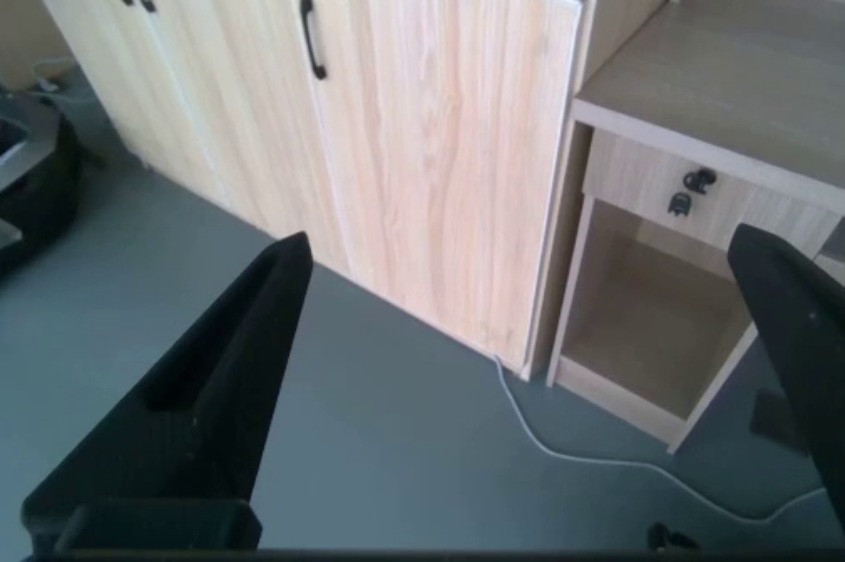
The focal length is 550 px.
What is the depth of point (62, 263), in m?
1.32
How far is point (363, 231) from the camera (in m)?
1.07
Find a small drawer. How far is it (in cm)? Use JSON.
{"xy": [636, 174], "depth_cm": 68.0}
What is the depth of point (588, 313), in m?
1.09
